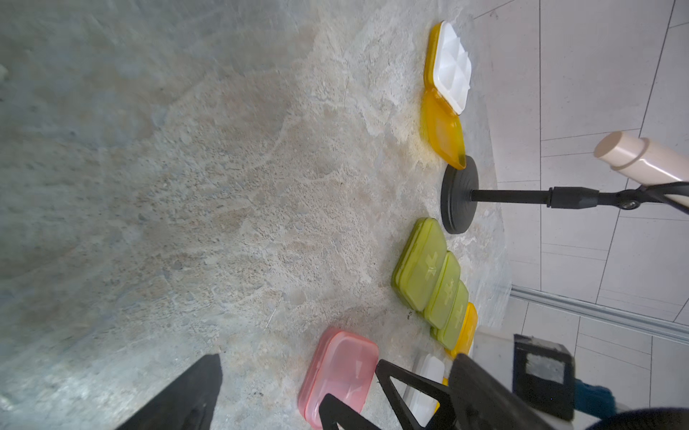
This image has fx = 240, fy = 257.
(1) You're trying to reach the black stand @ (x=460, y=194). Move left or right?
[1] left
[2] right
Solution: 2
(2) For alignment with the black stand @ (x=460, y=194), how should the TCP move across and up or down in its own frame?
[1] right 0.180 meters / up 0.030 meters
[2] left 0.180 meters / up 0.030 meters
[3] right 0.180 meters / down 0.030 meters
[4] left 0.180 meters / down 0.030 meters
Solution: 3
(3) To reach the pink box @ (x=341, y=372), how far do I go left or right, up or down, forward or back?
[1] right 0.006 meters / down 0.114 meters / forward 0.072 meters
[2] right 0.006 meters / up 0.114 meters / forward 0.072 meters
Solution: 1
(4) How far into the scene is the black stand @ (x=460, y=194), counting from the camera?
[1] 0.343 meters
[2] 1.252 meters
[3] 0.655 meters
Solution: 1
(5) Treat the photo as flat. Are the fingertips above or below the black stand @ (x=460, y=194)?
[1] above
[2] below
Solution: 2
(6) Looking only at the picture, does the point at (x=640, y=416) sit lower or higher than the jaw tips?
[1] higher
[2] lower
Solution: 2
